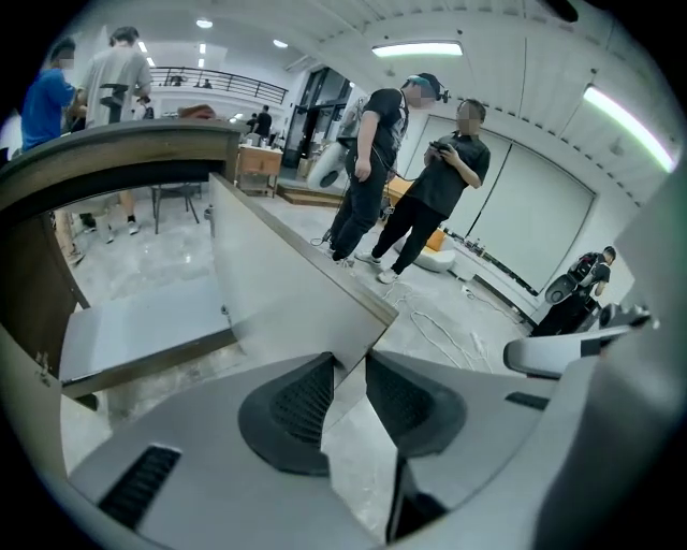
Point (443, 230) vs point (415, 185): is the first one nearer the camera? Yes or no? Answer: no
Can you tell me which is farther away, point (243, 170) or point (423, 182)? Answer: point (243, 170)
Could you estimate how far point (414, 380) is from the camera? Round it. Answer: 7 cm
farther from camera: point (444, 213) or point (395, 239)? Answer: point (395, 239)
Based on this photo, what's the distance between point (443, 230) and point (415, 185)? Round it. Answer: 202 cm
